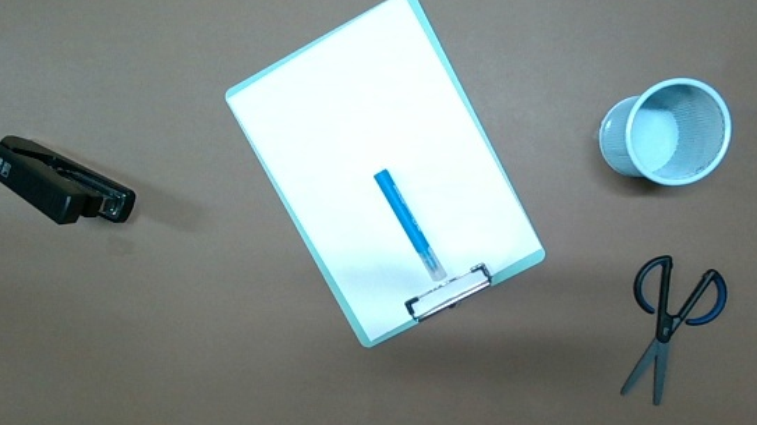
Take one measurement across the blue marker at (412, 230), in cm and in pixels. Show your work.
Actual span ≈ 13.0 cm
Edges: (379, 171), (440, 279)
Span in pixels = √((440 − 379)² + (279 − 171)²) = 124 px
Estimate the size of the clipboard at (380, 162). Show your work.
Actual span ≈ 30.8 cm
Edges: (316, 39), (454, 304)
Span in pixels = √((454 − 316)² + (304 − 39)²) = 299 px
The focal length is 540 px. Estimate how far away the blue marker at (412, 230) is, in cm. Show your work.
Depth = focal length × actual span / span in pixels = 540 × 13.0 / 124 = 56.6 cm
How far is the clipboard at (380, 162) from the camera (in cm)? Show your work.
Depth = focal length × actual span / span in pixels = 540 × 30.8 / 299 = 55.6 cm
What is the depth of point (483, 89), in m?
0.551
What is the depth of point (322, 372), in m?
0.597
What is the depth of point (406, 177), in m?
0.564
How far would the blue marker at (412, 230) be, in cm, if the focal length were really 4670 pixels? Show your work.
Depth = focal length × actual span / span in pixels = 4670 × 13.0 / 124 = 489.6 cm
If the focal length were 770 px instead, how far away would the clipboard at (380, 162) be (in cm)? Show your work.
Depth = focal length × actual span / span in pixels = 770 × 30.8 / 299 = 79.3 cm
